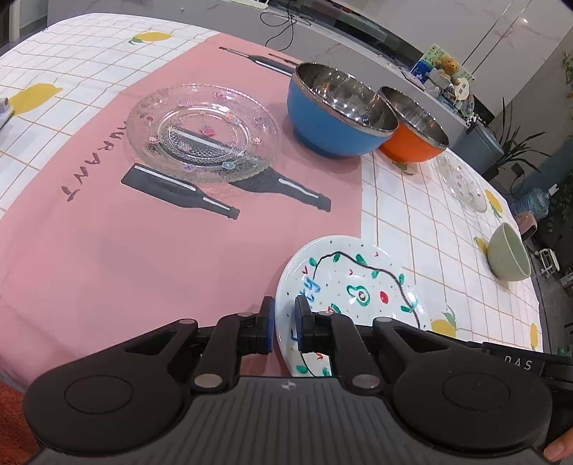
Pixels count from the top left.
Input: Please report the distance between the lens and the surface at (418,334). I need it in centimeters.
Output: The depth is 8.2 cm.
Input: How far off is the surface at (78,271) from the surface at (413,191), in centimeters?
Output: I'd say 38.2 cm.
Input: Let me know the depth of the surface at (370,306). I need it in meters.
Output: Its depth is about 0.201 m.
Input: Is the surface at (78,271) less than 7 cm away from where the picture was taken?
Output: no
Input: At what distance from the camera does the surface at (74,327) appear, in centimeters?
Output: Approximately 12.0 cm.
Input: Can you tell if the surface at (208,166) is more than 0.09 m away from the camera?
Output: yes
